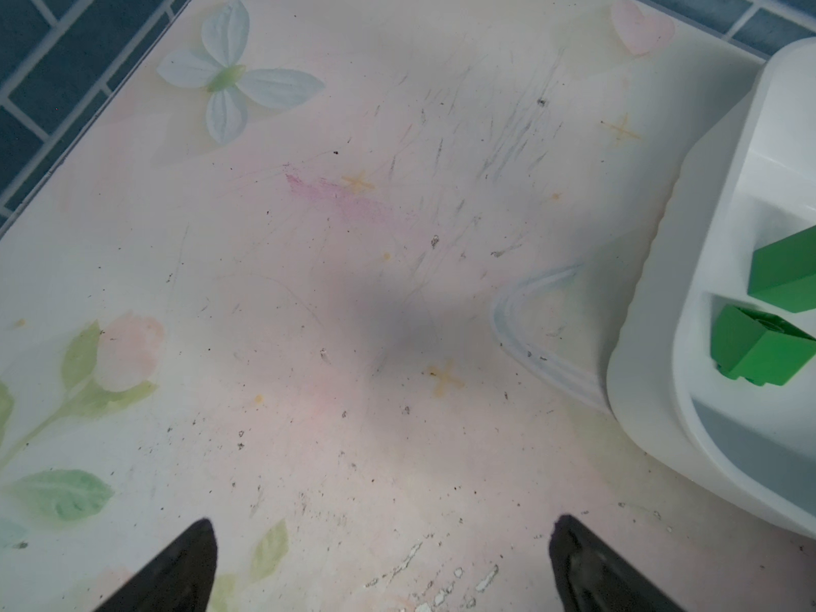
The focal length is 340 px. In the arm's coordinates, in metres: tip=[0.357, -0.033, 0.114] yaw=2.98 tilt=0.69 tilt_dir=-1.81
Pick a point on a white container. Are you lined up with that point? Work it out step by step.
White container: pixel (784, 449)
Where the gripper would land if it went straight down: (366, 471)
Gap right in the picture ≈ 0.252 m
Gap up in the picture ≈ 0.009 m
Picture right, in the arm's axes = (cos(yaw), sin(yaw)) = (cos(2.98), sin(2.98)) = (-0.987, 0.161)
Picture up, in the arm's axes = (-sin(yaw), cos(yaw)) = (-0.161, -0.987)
Move = gap right × picture right + gap up × picture up = 0.252 × (-0.987, 0.161) + 0.009 × (-0.161, -0.987) = (-0.250, 0.032) m
New position = tip + move = (0.357, -0.033) + (-0.250, 0.032) = (0.107, -0.001) m
Length of the move = √((-0.250)² + 0.032²) = 0.252 m
Lined up (within 0.02 m)? 0.252 ≥ 0.02, so no
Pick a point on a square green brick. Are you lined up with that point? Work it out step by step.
Square green brick: pixel (760, 347)
Where the gripper would land if it went straight down: (366, 471)
Gap right in the picture ≈ 0.218 m
Gap up in the picture ≈ 0.062 m
Picture right, in the arm's axes = (cos(yaw), sin(yaw)) = (cos(2.98), sin(2.98)) = (-0.987, 0.161)
Picture up, in the arm's axes = (-sin(yaw), cos(yaw)) = (-0.161, -0.987)
Move = gap right × picture right + gap up × picture up = 0.218 × (-0.987, 0.161) + 0.062 × (-0.161, -0.987) = (-0.225, -0.026) m
New position = tip + move = (0.357, -0.033) + (-0.225, -0.026) = (0.132, -0.059) m
Length of the move = √((-0.225)² + (-0.026)²) = 0.226 m
Lined up (within 0.02 m)? 0.226 ≥ 0.02, so no
